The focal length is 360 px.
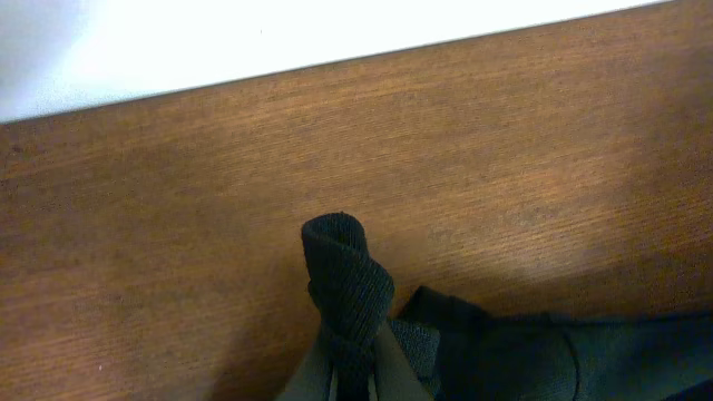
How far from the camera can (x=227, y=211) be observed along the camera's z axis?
0.619ft

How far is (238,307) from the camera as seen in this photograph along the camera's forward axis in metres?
0.18

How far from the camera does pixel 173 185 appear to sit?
19.0 centimetres

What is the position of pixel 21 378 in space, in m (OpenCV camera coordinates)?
(-0.158, 0.083, 0.169)

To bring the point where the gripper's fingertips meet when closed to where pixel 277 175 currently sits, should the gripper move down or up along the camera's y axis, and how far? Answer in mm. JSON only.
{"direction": "up", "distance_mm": 47}

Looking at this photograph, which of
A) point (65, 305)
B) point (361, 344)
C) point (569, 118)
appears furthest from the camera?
point (569, 118)

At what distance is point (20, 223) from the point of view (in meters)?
0.18

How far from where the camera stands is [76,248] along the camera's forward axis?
0.18m

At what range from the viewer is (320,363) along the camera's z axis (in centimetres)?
6.6

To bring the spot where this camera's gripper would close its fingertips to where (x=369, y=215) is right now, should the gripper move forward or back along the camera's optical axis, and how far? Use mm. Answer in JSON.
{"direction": "forward", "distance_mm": 97}

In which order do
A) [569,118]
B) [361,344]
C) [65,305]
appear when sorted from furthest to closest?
1. [569,118]
2. [65,305]
3. [361,344]

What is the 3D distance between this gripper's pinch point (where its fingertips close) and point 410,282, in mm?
97

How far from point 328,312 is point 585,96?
0.21 m

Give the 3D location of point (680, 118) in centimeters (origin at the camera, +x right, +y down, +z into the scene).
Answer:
(19.3, -4.9, 21.3)

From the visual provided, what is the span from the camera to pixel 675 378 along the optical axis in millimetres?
170

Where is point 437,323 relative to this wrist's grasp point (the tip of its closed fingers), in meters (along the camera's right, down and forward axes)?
(0.039, 0.025, 0.078)

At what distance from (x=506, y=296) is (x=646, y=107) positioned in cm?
14.4

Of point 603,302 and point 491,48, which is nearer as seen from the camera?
point 603,302

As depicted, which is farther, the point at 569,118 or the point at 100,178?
the point at 569,118

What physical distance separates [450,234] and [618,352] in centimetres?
9.7

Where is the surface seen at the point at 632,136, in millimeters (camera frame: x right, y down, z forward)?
(161, -38, 209)

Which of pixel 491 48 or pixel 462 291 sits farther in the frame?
pixel 491 48

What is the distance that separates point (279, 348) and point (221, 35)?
6.02 inches

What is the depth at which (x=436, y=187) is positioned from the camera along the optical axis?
197 mm

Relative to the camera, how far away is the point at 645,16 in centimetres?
22.5

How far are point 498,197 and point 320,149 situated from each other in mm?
101
